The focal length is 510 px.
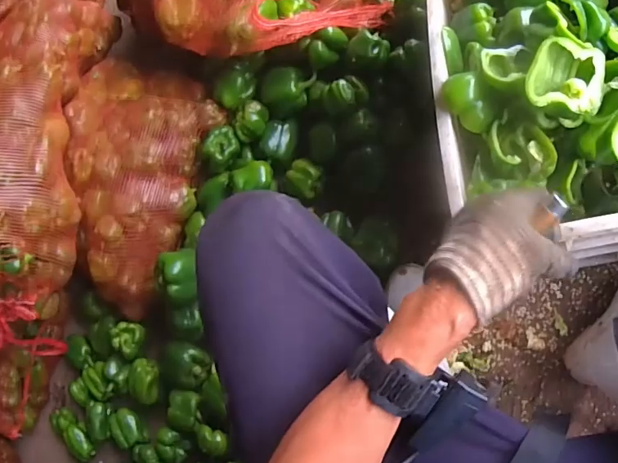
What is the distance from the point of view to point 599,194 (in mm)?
505

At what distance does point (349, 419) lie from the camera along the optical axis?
33.3cm

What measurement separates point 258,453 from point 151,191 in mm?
589

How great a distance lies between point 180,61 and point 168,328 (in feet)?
1.634

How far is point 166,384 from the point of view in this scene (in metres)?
0.898

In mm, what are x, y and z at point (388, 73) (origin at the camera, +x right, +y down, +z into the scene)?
(120, -261, 806)

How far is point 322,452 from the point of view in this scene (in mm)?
331

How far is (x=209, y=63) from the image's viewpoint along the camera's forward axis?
0.898 metres

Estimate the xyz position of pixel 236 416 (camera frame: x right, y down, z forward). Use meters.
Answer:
(-0.070, 0.145, 0.395)

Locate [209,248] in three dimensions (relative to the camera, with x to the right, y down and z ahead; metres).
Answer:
(-0.081, 0.013, 0.397)

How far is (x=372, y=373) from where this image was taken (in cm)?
33.2

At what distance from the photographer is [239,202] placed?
39.9 centimetres

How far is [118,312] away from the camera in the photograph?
0.922 m

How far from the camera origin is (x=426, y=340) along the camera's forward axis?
1.057 feet
